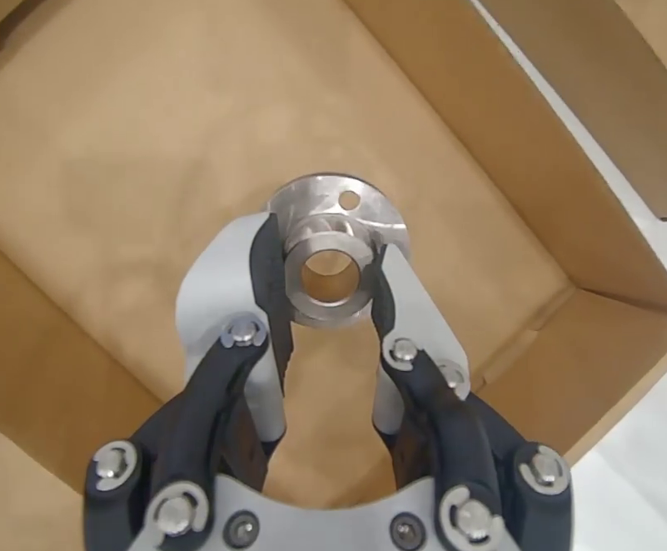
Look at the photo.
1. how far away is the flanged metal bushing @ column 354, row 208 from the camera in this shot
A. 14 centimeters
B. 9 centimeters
A.
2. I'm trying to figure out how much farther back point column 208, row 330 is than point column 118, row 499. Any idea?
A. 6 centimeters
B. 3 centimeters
B.
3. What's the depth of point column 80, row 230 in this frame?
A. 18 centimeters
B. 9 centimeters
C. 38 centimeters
A.
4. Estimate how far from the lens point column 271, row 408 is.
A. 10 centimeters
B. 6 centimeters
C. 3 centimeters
A.
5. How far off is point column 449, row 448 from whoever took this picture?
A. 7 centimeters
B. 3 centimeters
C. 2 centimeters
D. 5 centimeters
A.
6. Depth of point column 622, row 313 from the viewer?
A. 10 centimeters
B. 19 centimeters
B.
